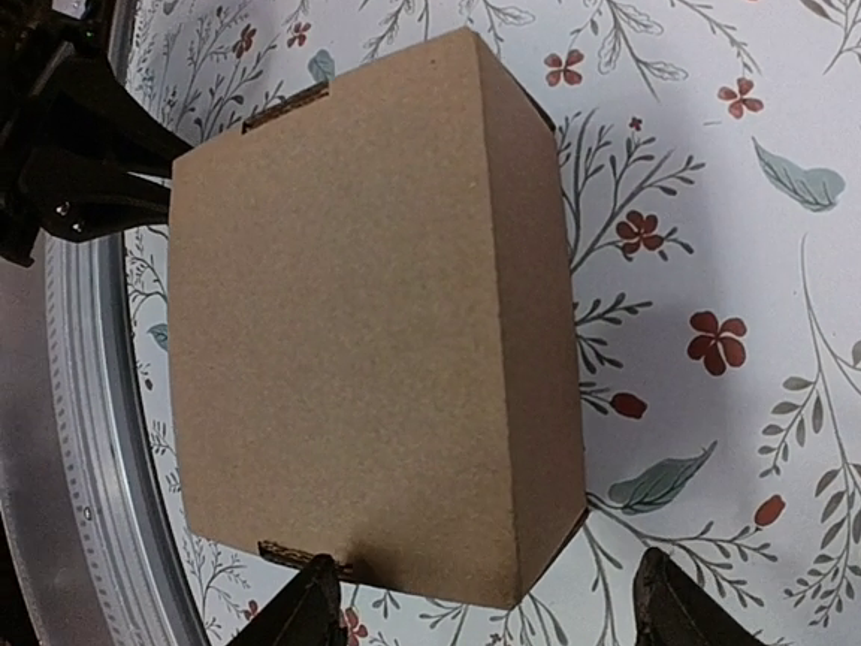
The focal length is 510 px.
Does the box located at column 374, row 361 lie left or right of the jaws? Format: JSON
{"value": "left"}
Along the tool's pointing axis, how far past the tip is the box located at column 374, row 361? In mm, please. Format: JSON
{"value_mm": 20}
